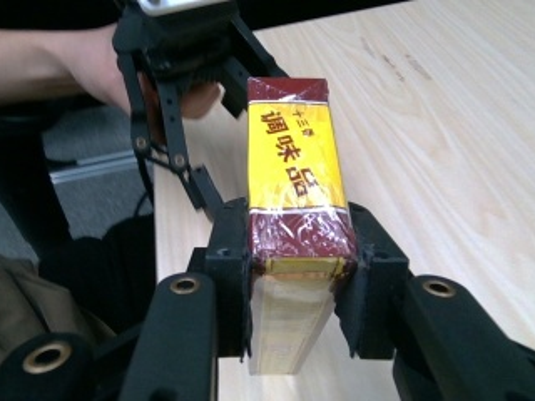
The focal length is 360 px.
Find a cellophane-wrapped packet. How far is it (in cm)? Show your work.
Location: (301, 234)
Endpoints: (249, 226), (351, 226)
Size in the image = 351 - 249 = 102 px
True size ~ 2.2 cm
Depth = focal length * true size / size in the image = 360 * 2.2 / 102 = 7.8 cm
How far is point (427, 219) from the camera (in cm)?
27.1
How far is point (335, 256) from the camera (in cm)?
7.5
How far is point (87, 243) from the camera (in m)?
0.400
